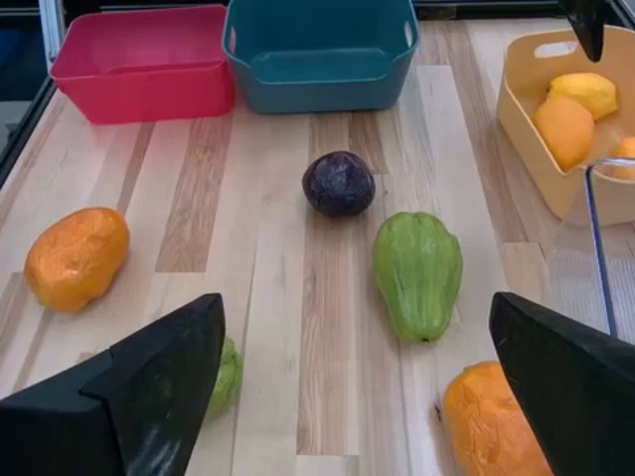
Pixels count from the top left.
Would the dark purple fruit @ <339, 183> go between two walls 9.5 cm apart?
yes
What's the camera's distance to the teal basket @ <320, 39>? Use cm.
Around 54.1 cm.
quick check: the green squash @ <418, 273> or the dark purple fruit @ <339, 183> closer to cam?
Going with the green squash.
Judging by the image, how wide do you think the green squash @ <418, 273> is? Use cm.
Close to 6.5 cm.
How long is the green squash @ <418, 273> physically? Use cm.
10.1 cm.
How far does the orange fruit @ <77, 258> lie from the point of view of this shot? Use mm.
It's 333 mm away.
